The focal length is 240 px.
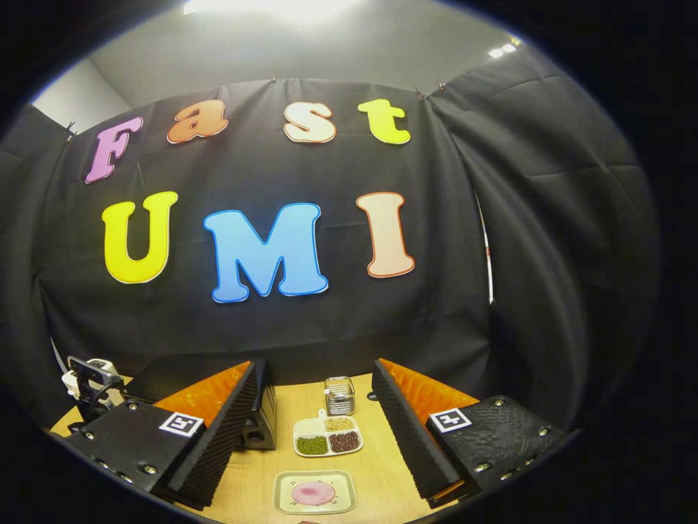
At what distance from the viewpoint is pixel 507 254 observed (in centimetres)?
70.1

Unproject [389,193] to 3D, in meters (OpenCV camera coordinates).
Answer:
(0.143, -0.261, 0.760)

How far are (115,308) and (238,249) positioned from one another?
0.513m

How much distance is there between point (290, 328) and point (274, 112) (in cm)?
85.1

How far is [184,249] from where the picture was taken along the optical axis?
0.560 meters

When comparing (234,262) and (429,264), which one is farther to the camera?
(429,264)

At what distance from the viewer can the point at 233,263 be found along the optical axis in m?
0.608

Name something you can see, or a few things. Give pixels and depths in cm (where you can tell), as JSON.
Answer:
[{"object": "small tray", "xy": [315, 493]}, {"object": "small jar", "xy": [339, 395], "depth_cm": 51.0}]

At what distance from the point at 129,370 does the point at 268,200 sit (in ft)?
2.786

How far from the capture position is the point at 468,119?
729 mm

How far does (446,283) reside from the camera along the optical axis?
794mm

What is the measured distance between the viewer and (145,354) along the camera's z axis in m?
0.494

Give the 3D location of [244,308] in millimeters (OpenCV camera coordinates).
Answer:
(-300, 154, 617)

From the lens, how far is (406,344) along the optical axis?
0.768 m

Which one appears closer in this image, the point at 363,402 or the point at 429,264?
the point at 363,402

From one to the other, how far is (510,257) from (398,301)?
458mm

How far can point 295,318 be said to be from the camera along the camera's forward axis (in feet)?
2.166
